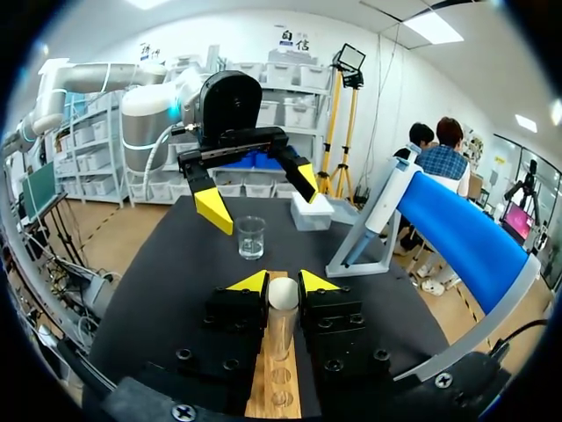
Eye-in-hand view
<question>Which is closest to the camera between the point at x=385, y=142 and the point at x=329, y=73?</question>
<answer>the point at x=329, y=73</answer>
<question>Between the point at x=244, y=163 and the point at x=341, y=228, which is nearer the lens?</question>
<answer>the point at x=341, y=228</answer>
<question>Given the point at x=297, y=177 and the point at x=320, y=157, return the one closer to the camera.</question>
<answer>the point at x=297, y=177</answer>
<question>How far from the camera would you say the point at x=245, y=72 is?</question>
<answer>roughly 1.43 m</answer>
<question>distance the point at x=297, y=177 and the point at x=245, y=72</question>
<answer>roughly 1.81 m</answer>
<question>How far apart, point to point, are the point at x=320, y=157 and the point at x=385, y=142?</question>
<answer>roughly 1.10 m</answer>
